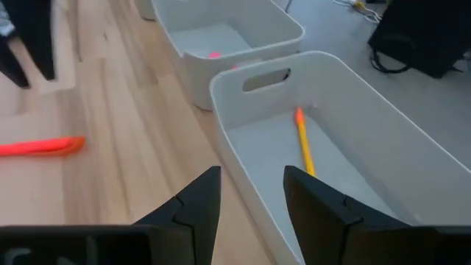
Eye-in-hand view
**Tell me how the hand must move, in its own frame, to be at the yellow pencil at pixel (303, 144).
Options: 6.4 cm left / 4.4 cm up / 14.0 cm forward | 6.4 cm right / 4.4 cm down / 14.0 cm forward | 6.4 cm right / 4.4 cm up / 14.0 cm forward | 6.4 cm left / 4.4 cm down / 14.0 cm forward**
6.4 cm right / 4.4 cm down / 14.0 cm forward

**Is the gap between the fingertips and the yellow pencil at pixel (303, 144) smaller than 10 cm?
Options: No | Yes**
No

